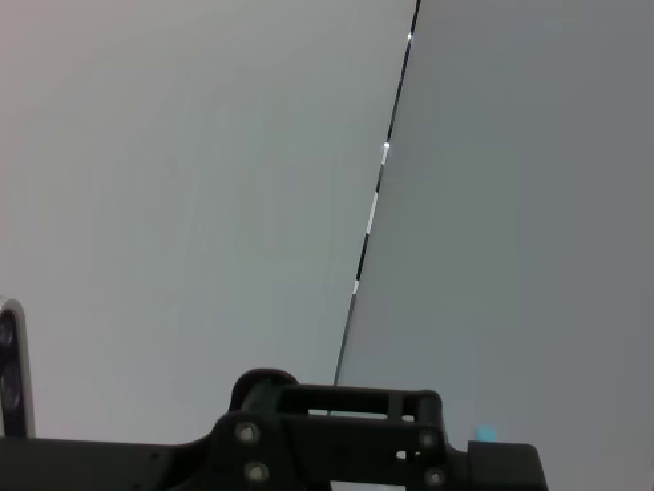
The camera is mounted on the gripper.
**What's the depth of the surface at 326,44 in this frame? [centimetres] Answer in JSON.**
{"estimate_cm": 78.9}

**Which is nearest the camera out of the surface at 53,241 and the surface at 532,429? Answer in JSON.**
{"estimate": "surface at 532,429"}

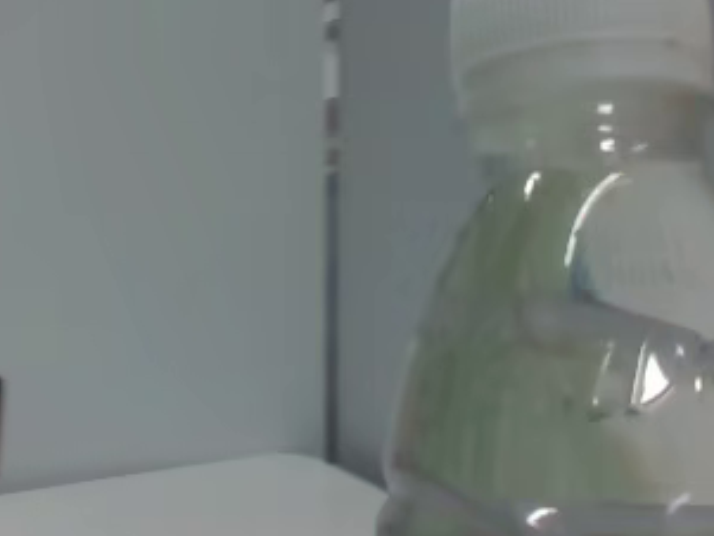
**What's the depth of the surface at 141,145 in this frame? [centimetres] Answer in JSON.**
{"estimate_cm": 85.4}

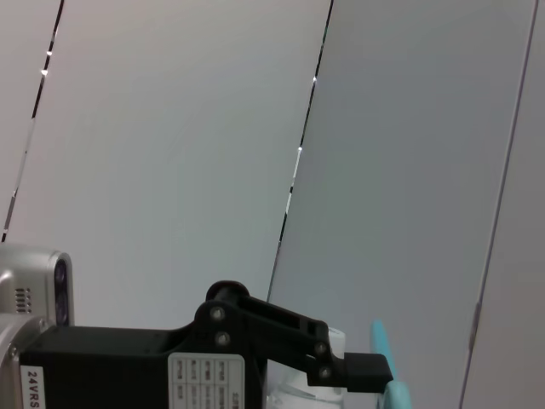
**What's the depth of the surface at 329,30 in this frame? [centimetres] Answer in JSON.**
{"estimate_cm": 88.0}

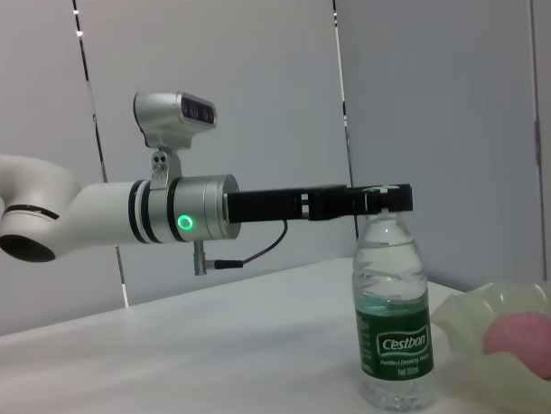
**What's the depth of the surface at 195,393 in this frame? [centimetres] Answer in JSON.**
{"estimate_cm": 51.5}

